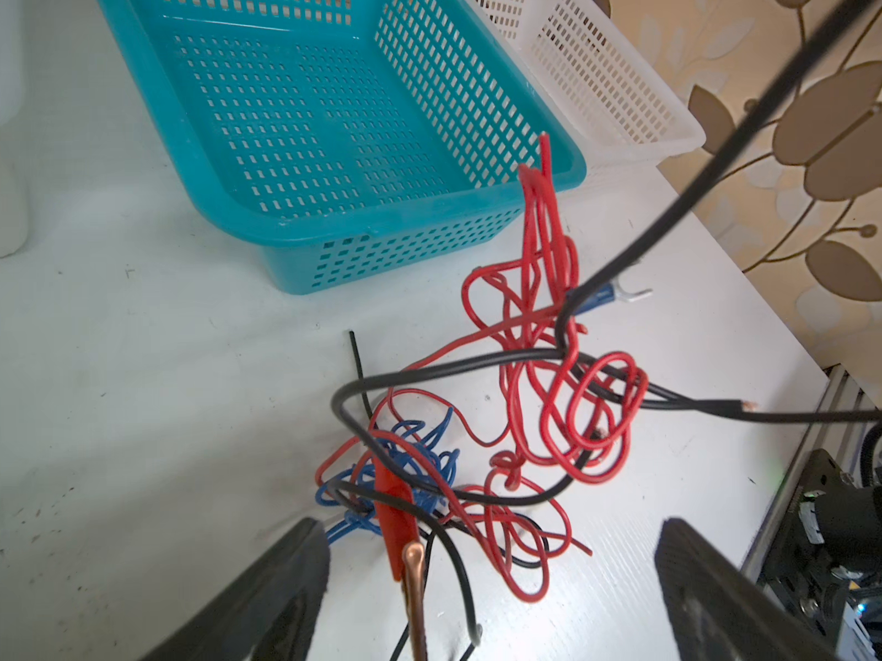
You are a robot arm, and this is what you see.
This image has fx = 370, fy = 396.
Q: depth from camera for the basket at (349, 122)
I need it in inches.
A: From where the picture was taken, the basket at (349, 122) is about 13.8 in away.
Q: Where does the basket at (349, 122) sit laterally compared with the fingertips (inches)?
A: Laterally, the basket at (349, 122) lies away from the gripper tips by 5.4 in left.
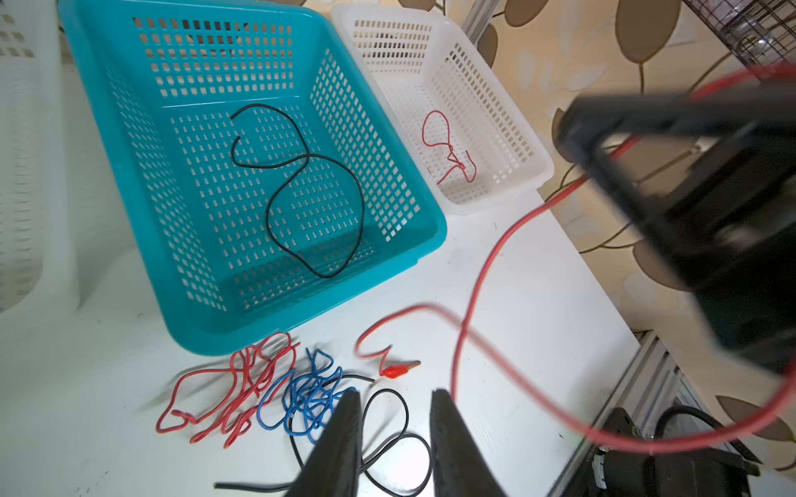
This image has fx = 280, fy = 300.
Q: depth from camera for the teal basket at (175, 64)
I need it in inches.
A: From where the picture was taken, the teal basket is about 12.8 in away.
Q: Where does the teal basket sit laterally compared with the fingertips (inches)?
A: Laterally, the teal basket lies away from the gripper tips by 10.3 in left.
